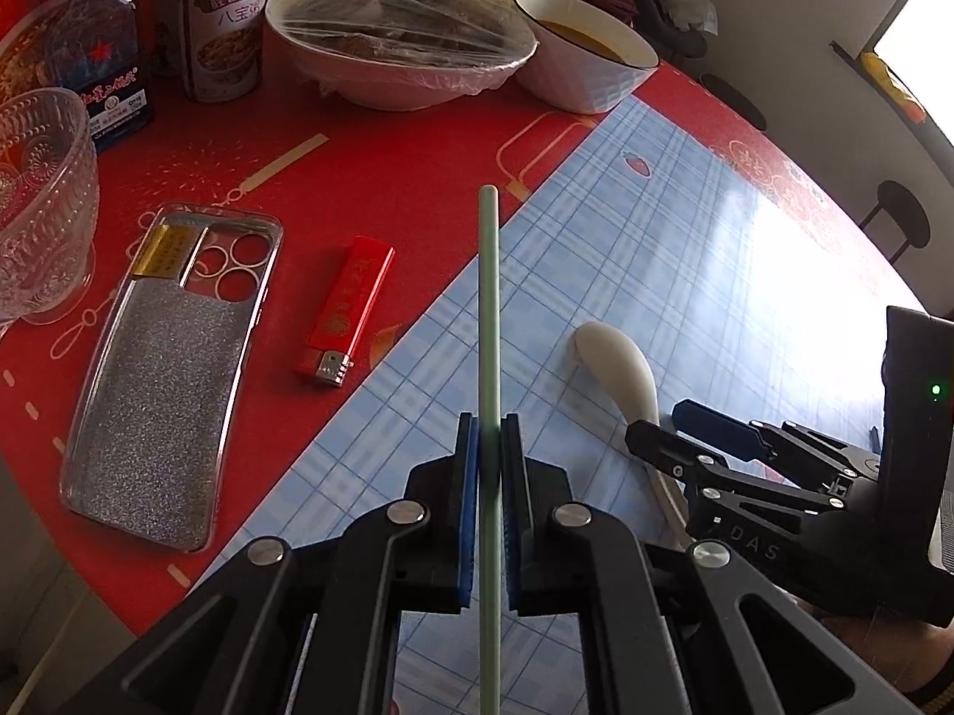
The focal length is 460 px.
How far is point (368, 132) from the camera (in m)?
0.288
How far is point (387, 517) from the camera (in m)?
0.074
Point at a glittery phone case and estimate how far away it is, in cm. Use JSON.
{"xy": [173, 357], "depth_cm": 17.0}
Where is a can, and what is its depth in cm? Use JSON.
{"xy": [222, 21], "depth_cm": 20.9}
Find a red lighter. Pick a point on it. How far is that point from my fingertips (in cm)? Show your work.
Where the fingertips would meet: pixel (485, 427), depth ≈ 13.1 cm
Red lighter: pixel (343, 313), depth ≈ 20.6 cm
Ahead = object depth - fingertip depth = 20.6 - 13.1 = 7.5 cm
Right of the fingertips ≈ -6.7 cm
Down from the fingertips ≈ -3.2 cm
Distance = sqrt(ahead^2 + right^2 + down^2) = sqrt(7.5^2 + (-6.7)^2 + (-3.2)^2) = 10.6 cm
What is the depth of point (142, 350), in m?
0.166
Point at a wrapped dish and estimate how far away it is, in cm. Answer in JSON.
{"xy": [401, 32], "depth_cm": 24.8}
